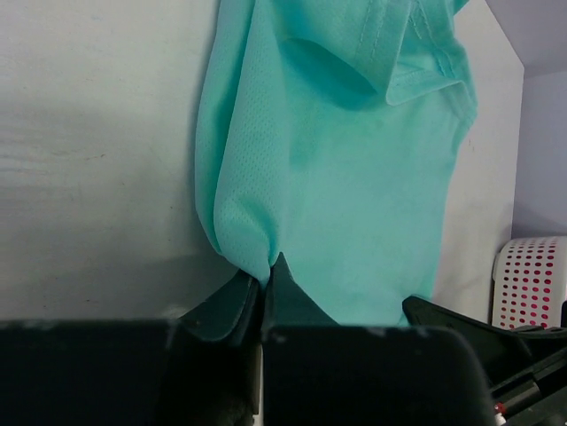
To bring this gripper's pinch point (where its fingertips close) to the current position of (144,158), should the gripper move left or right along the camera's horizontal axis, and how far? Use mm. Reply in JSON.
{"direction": "left", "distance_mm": 44}

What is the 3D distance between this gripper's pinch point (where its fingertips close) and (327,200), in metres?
0.063

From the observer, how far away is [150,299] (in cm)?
13.1

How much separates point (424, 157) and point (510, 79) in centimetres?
37.1

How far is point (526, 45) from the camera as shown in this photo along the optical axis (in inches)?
20.09

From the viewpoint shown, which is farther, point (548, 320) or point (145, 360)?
point (548, 320)

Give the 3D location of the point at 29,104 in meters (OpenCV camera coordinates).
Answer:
(-0.073, -0.033, 0.100)

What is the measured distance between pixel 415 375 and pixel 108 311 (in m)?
0.117

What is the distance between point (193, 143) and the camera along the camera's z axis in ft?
0.458

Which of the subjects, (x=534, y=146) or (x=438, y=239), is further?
(x=534, y=146)

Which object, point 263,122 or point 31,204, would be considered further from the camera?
point 263,122

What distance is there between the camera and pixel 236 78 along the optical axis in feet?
0.480

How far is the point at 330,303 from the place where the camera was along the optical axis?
0.205 meters

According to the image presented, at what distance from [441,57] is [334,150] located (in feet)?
0.501

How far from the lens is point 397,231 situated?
257 mm

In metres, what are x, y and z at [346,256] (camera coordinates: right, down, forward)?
(0.040, 0.024, 0.214)

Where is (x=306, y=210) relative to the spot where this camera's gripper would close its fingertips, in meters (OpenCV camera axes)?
(0.018, -0.020, 0.035)

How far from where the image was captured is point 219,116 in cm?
14.2

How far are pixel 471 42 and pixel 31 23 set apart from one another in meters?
0.418

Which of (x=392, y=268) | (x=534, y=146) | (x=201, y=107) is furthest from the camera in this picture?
(x=534, y=146)

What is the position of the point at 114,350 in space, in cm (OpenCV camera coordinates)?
(-1.5, 1.2, 3.1)

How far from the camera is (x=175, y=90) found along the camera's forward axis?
0.132 meters

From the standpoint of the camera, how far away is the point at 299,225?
18.1 cm

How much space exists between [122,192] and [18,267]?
3.8 cm

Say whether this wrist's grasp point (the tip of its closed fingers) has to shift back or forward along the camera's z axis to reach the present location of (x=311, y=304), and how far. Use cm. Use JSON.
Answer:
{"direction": "back", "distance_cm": 6.2}

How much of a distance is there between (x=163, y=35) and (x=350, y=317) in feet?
0.596

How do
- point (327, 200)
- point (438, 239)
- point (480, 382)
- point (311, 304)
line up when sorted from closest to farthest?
point (480, 382) → point (311, 304) → point (327, 200) → point (438, 239)
